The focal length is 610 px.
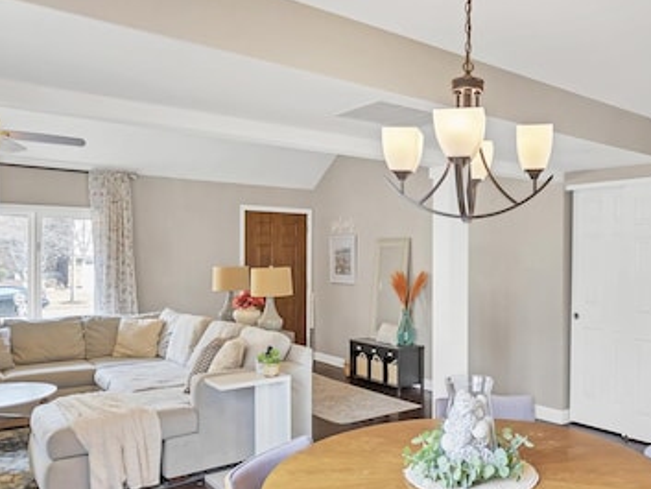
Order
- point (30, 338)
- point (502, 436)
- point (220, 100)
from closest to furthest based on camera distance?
point (502, 436) → point (220, 100) → point (30, 338)

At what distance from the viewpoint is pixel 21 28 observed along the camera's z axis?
2185 millimetres

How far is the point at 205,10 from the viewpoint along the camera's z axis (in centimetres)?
230

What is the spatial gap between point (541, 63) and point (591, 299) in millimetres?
2407

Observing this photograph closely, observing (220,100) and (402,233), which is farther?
(402,233)

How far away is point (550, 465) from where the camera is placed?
2010 millimetres

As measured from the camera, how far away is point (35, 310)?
22.8 ft

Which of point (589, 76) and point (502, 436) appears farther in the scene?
point (589, 76)

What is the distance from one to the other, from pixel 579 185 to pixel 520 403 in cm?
247

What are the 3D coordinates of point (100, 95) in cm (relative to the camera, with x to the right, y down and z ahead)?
(-98, -66, 294)

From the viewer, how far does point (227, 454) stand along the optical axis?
4.26m

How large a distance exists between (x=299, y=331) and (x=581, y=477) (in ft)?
22.4

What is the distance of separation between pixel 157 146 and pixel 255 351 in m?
3.26

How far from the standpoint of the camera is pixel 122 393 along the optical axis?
4634 millimetres

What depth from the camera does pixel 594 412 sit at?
15.2ft

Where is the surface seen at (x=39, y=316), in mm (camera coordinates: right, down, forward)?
(-2938, 772, 6960)

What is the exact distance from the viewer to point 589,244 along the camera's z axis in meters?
4.67

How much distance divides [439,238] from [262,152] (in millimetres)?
3445

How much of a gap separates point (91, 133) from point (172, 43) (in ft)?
14.8

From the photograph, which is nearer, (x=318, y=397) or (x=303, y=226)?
(x=318, y=397)

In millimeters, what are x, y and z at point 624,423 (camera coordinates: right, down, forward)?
(2346, 1411, 4408)

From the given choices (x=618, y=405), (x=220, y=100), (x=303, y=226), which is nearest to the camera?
(x=220, y=100)

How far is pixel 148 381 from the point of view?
17.2ft
